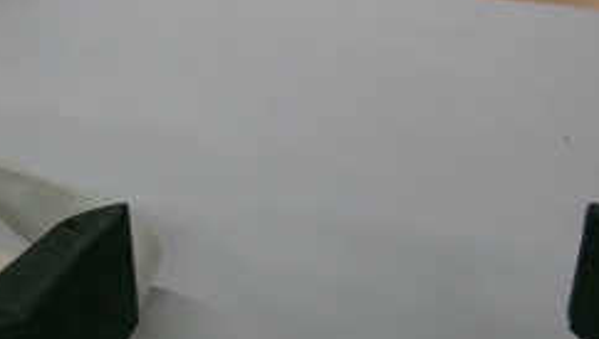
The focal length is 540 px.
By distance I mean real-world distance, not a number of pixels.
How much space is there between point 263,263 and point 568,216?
14.1cm

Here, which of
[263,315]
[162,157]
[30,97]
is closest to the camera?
[263,315]

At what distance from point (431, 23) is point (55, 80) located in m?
0.254

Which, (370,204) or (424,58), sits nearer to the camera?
(370,204)

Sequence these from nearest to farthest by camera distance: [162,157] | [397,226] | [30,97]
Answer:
[397,226] → [162,157] → [30,97]

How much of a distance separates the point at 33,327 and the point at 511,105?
11.55 inches

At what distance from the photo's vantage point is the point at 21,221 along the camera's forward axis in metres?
0.180

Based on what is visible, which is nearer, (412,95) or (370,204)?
(370,204)

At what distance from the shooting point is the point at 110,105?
321 mm

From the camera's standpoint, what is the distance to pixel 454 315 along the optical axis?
8.23 inches

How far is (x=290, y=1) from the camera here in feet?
1.357

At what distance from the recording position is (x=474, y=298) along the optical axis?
215 mm

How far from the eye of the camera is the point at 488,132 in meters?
0.292

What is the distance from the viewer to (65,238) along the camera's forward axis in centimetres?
8.2

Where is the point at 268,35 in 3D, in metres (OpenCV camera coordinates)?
(-0.021, -0.092, 0.375)

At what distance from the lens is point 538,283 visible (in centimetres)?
21.9

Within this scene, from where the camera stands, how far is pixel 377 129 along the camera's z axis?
0.296 metres

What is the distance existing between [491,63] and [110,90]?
23.8cm

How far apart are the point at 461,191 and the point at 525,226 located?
0.034m

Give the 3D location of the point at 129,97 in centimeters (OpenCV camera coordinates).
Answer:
(-10.1, -4.3, 32.6)

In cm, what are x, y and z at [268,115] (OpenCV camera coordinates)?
(-1.7, -3.1, 30.9)

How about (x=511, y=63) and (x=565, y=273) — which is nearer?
(x=565, y=273)
